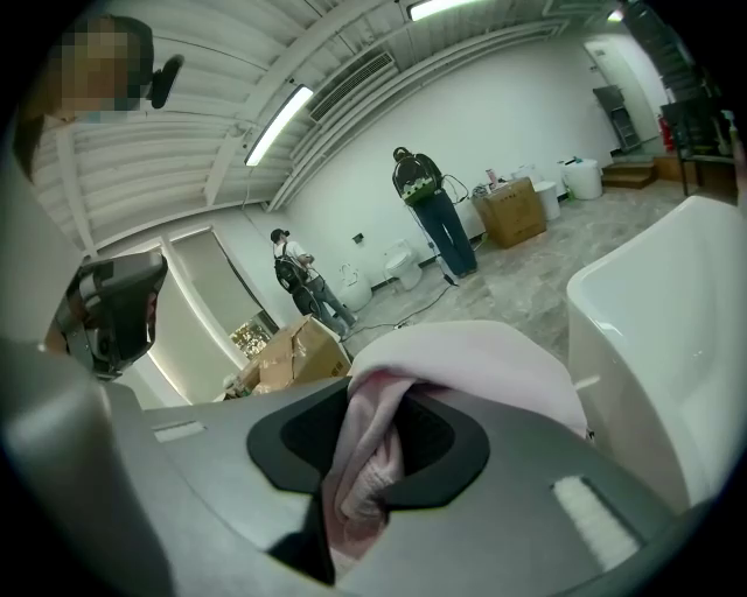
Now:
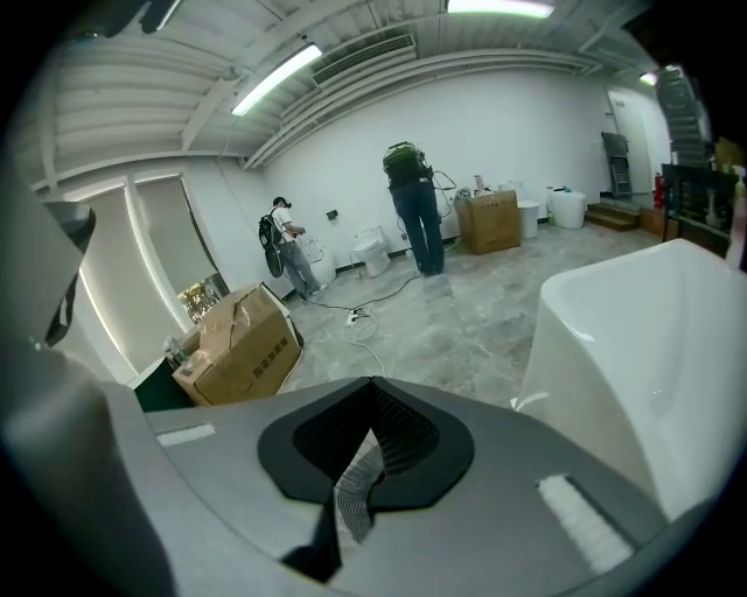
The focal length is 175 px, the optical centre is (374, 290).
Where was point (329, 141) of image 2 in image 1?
[340, 170]
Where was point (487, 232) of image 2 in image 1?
[511, 224]
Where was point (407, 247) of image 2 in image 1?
[436, 254]
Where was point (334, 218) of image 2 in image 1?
[360, 241]
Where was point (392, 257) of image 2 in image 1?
[423, 266]
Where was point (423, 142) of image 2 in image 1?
[427, 150]
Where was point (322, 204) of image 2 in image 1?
[347, 230]
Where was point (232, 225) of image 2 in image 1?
[269, 265]
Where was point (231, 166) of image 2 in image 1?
[256, 211]
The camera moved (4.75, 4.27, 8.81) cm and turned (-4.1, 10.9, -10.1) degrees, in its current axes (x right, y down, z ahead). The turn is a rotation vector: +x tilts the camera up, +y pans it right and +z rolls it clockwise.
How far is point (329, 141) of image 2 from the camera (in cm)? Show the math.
Same point in image 1: (340, 170)
Lens distortion: too large to triangulate
Depth by eye ≈ 220.6 cm
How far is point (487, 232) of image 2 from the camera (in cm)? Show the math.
Same point in image 1: (511, 224)
Lens distortion: too large to triangulate
Depth by eye ≈ 167.7 cm
